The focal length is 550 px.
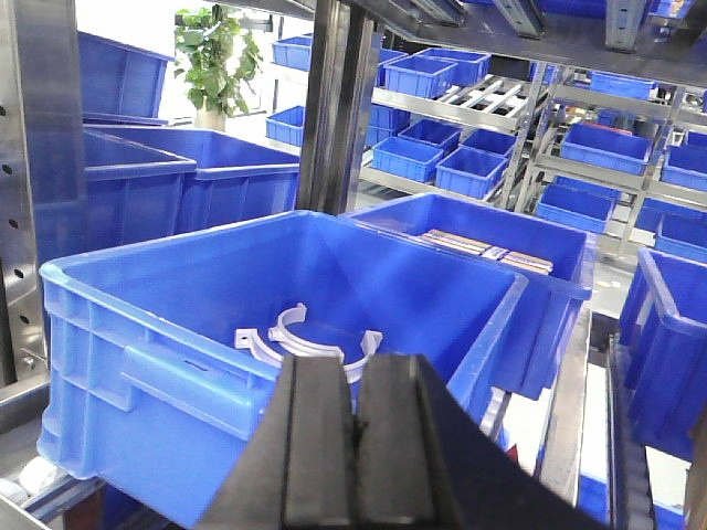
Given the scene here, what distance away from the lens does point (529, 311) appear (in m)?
0.692

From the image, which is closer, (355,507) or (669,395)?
(355,507)

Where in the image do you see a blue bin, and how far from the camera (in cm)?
[167,387], 35.2 cm

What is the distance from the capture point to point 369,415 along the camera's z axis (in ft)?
0.303

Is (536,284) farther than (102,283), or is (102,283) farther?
(536,284)

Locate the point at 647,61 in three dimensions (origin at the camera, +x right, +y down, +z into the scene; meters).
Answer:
(0.492, -0.311, 0.907)

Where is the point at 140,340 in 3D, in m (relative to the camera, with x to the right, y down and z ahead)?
(-0.142, 0.063, 0.368)

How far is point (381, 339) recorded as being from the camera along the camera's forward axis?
735 millimetres

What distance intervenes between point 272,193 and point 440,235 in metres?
0.354

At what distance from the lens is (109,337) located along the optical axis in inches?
14.99

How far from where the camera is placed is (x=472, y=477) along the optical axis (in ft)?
0.242

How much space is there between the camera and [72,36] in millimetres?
484

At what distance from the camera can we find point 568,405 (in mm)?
679

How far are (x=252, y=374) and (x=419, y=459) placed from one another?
0.865ft

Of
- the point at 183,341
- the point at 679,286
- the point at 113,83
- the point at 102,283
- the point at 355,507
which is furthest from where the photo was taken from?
the point at 113,83

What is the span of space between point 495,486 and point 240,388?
0.936ft

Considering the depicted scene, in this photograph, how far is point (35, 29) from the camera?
45.6 centimetres

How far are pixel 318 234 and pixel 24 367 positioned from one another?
0.378 metres
